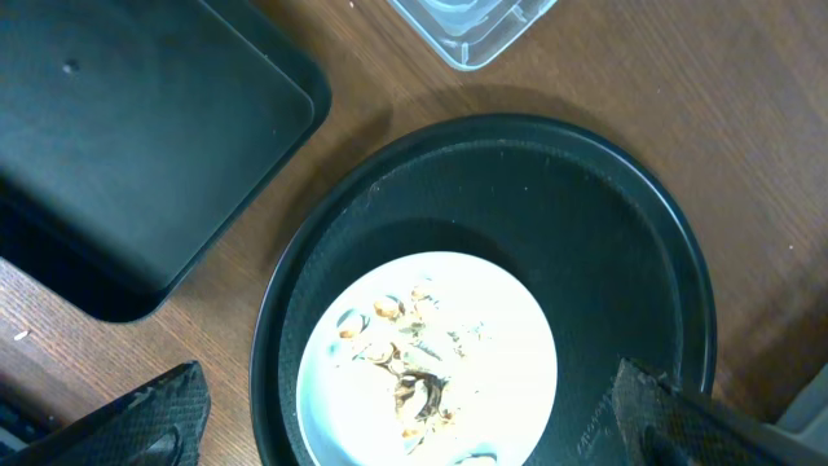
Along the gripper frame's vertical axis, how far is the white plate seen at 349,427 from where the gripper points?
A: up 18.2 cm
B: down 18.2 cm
B
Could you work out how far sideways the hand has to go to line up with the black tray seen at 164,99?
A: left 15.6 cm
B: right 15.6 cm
A
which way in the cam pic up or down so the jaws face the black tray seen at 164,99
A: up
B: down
A
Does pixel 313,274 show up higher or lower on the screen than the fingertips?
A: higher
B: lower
A
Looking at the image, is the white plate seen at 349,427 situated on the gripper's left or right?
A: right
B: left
B
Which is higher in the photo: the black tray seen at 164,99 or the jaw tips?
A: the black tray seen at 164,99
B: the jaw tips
A
